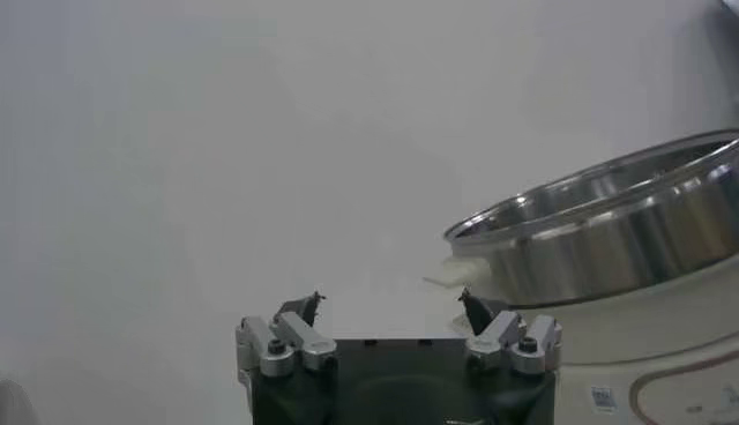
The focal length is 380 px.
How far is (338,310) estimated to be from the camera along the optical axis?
66.5 cm

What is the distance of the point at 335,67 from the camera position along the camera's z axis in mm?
672

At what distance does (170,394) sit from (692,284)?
718 mm

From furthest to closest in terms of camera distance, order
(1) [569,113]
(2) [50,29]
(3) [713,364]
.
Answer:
(1) [569,113], (2) [50,29], (3) [713,364]

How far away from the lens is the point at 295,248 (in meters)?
0.659

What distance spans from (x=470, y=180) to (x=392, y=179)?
149 millimetres

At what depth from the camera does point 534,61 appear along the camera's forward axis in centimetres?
73.8

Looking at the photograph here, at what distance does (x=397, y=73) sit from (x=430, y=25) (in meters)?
0.112

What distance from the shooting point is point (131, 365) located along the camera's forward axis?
625 mm

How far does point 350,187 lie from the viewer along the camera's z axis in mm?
674

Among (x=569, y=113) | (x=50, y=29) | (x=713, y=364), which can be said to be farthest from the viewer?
(x=569, y=113)

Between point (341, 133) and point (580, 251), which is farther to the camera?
point (341, 133)

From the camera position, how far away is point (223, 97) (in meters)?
0.642

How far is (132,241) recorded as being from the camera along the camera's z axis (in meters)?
0.623

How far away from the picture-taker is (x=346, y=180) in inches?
26.50

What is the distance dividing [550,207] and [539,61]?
0.373m

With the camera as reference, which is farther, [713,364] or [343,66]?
[343,66]

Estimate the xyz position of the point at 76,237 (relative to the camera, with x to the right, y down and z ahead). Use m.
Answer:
(-0.479, 0.038, 0.611)

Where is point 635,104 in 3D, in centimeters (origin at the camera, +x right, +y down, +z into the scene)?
(54.1, -22.4, 77.0)

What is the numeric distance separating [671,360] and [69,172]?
804 mm

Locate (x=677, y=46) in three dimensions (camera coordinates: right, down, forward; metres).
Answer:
(0.646, -0.353, 0.794)

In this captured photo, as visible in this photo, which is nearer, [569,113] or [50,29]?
[50,29]

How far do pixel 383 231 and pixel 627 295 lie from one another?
437 mm
